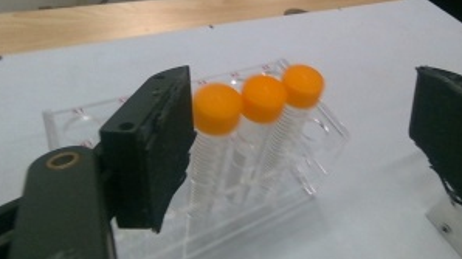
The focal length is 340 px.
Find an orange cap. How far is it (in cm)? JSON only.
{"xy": [216, 100], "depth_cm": 13.7}
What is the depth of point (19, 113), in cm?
25.2
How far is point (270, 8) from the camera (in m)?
0.483
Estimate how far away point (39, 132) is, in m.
0.244
